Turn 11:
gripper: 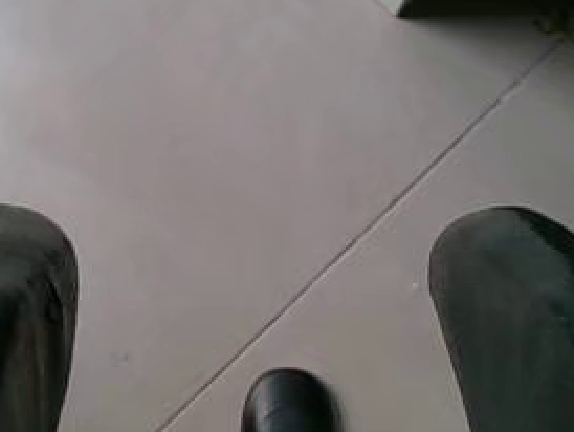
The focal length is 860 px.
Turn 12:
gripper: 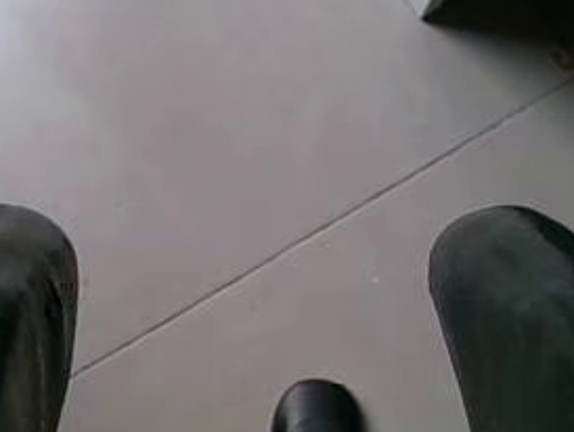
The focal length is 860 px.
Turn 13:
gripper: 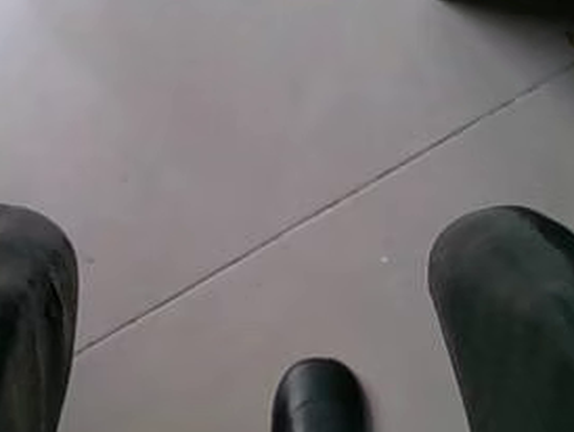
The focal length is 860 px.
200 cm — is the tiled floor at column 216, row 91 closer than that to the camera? yes
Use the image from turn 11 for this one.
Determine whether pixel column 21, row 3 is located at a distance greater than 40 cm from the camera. yes
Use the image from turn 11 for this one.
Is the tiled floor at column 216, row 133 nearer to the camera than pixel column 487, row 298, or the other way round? pixel column 487, row 298
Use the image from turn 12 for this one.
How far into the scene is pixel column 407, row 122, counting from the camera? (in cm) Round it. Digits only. 69
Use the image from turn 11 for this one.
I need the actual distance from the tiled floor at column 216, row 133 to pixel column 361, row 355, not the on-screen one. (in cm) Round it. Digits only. 20
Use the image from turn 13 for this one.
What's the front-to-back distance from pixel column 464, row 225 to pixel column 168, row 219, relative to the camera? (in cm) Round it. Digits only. 56
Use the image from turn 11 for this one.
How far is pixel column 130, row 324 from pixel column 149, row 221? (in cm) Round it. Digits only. 8
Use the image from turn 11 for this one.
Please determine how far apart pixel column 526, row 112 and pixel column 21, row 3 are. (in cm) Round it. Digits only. 41
